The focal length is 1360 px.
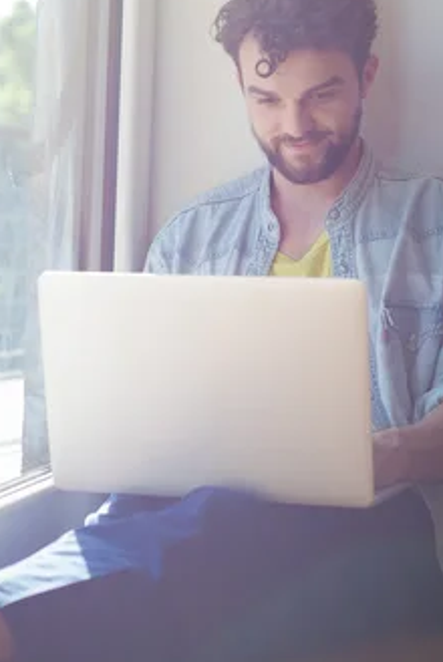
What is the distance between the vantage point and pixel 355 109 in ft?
7.89

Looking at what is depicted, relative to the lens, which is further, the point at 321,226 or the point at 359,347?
the point at 321,226

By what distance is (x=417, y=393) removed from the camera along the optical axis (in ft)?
7.51

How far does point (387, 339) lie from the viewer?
7.50ft

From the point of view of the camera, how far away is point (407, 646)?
209 cm

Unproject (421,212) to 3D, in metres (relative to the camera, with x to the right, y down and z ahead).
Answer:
(0.35, -0.21, 2.37)

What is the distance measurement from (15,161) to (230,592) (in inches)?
41.5

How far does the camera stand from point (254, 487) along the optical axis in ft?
5.83

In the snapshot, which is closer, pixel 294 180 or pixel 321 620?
pixel 321 620

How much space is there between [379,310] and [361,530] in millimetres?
474

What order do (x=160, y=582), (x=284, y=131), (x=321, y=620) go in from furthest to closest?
(x=284, y=131)
(x=321, y=620)
(x=160, y=582)

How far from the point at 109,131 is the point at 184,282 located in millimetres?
1152

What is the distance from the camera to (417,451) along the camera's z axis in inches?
80.6

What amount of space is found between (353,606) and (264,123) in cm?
86

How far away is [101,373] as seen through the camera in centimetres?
180

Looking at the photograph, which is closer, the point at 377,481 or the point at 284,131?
the point at 377,481

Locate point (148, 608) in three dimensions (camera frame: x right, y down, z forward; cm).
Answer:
(-9, 33, 167)

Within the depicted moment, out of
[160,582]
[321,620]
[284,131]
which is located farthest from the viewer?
[284,131]

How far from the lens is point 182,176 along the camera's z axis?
2836 millimetres

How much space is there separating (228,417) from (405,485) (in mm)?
448

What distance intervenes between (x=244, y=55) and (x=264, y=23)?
0.09 metres

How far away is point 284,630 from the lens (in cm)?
194

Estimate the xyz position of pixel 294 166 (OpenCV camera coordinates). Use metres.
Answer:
(0.13, -0.29, 2.39)
